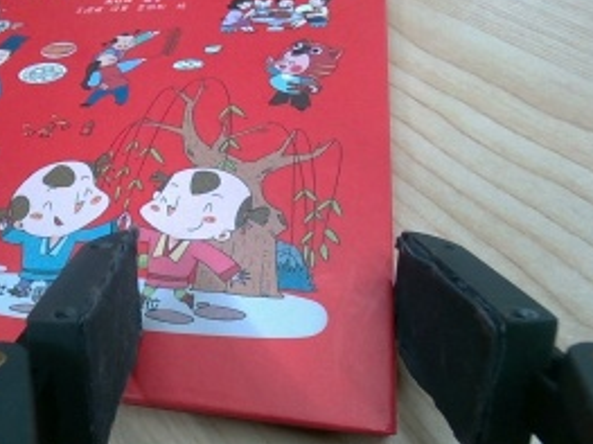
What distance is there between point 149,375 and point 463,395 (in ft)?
0.174

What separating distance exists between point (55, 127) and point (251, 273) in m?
0.085

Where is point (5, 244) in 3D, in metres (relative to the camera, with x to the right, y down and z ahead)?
(-0.067, 0.005, 0.105)

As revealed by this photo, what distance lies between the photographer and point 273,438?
3.77 inches

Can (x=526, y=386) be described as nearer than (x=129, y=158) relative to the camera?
Yes

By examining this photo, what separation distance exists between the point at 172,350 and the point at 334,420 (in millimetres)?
32

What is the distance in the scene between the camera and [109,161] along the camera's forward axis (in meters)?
0.127

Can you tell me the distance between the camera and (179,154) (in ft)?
0.426

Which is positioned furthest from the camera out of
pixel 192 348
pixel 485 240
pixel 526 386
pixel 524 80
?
pixel 524 80

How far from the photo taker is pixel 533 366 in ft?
0.224

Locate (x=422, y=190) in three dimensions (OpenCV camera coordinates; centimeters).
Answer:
(3.3, -0.8, 13.6)

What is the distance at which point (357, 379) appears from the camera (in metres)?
0.087

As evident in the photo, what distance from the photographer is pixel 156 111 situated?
0.464ft

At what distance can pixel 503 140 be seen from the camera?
0.145 metres

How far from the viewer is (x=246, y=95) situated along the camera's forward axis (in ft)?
0.455

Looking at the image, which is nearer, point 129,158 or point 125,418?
point 125,418

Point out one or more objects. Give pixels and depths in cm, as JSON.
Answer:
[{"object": "red book", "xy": [122, 113], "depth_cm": 14.2}]
